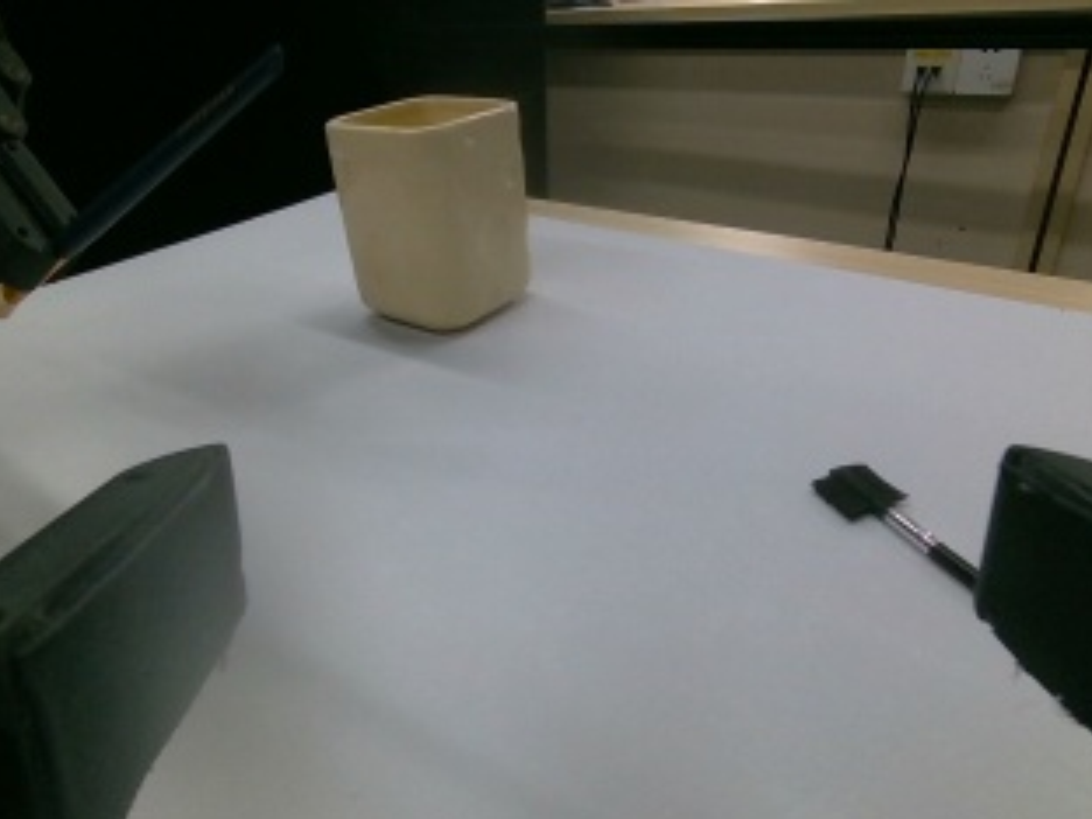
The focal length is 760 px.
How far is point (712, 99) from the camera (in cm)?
153.3
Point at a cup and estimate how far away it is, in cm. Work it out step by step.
Pixel: (432, 211)
Edges: (345, 221), (526, 205)
Apparent size = √((526 - 345)² + (221 - 205)²) = 182 px
Actual size ≈ 9.9 cm
Depth = focal length × actual size / apparent size = 760 × 9.9 / 182 = 41.3 cm
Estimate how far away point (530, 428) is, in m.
0.331
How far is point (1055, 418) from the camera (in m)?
0.305
